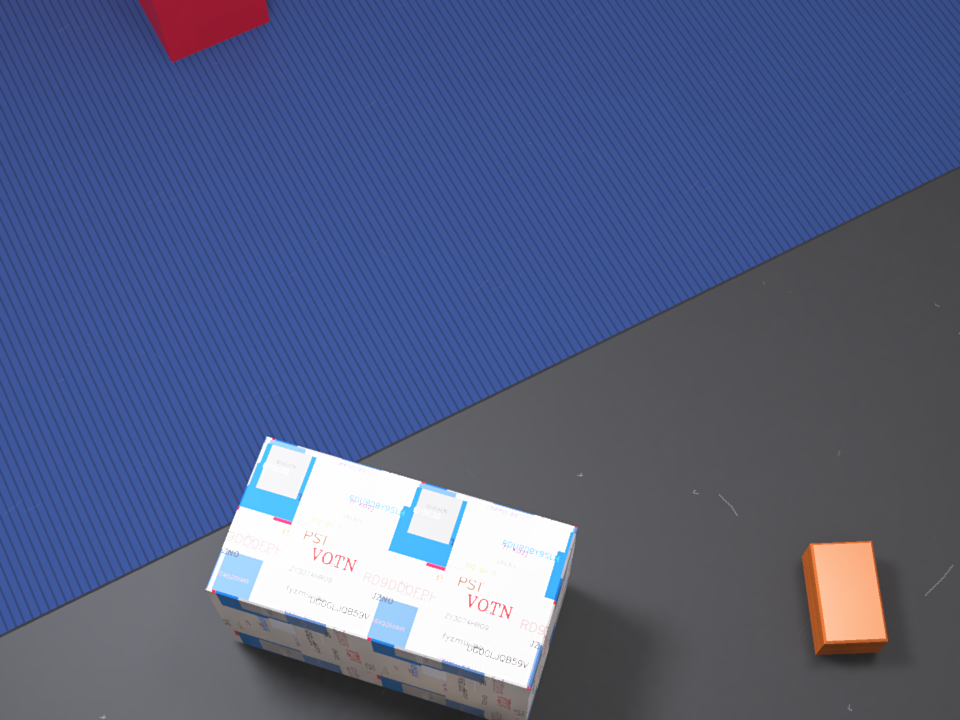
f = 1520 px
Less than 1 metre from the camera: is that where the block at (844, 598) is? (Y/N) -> Y
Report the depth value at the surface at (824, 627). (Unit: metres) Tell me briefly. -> Measured from the camera, the surface at (824, 627) is 0.62 metres away.
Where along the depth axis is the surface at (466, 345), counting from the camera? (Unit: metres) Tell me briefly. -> The camera is separated from the surface at (466, 345) by 1.56 metres.
